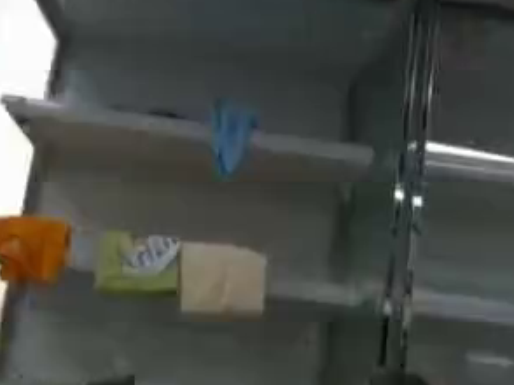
Q1. In this image, is the fabric @ <137, 261> narrower than 6.5 centimetres? Write 1 for yes and 0 for no.
A1. 0

Q2. Please work out how wide the cloth @ <222, 289> is. No need to be exact. Spell it out.
A2. nineteen centimetres

Q3. I'd like the real length of the fabric @ <137, 261>, please. No need to be exact. Spell it out.
A3. seventeen centimetres

Q4. What is the distance between the cloth @ <222, 289> and the fabric @ <137, 261>, measured point to point? No need to be exact. Spell it out.
A4. twenty centimetres

